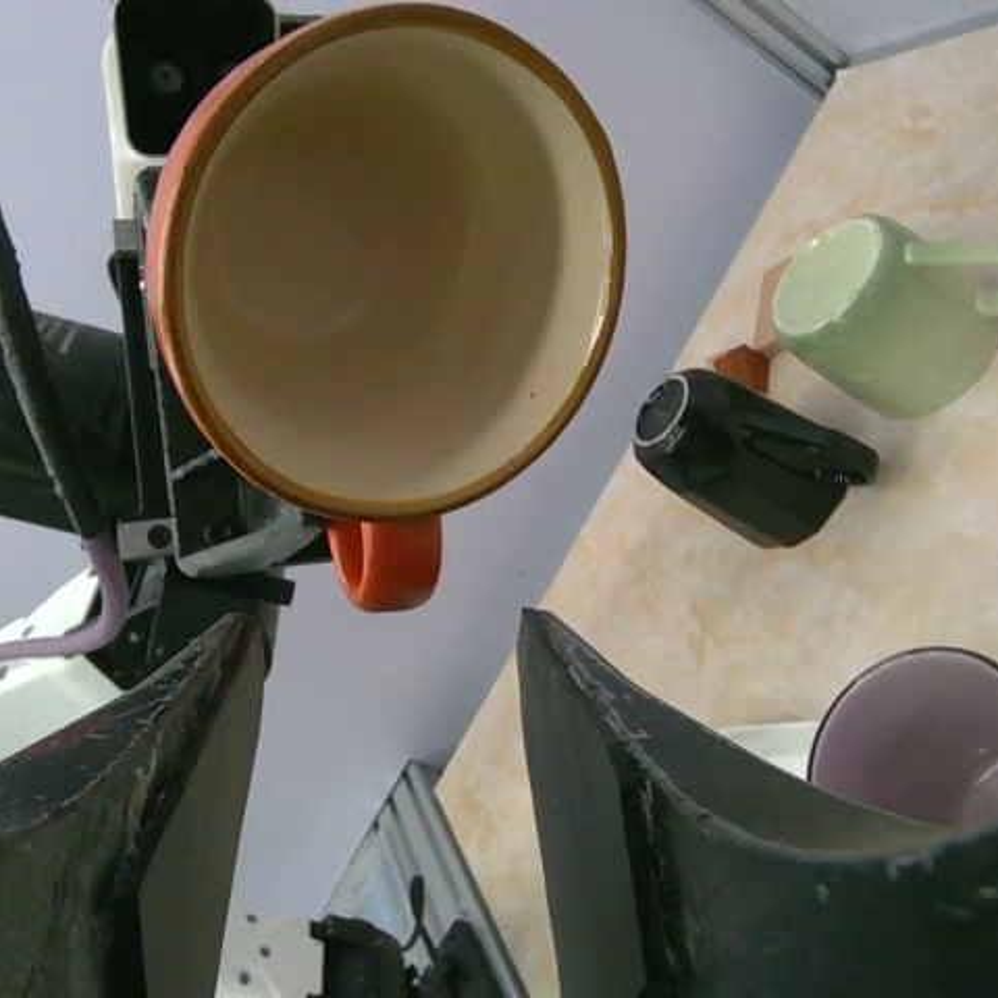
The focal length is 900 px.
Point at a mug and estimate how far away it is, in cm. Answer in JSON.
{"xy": [385, 250], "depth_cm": 13.4}
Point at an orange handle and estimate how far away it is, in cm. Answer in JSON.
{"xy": [385, 552], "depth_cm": 13.6}
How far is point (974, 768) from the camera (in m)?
0.353
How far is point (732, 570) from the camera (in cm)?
58.4
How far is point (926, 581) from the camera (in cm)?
45.3
